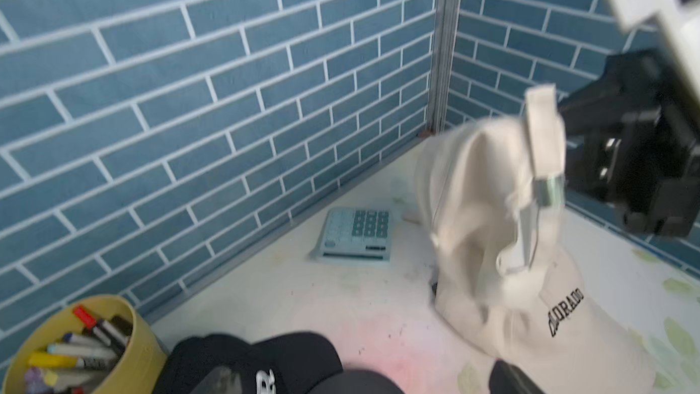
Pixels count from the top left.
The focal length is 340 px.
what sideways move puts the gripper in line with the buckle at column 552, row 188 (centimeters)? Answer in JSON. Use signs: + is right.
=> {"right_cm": 11.5}
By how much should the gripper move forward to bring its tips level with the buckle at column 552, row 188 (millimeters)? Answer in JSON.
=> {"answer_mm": 119}
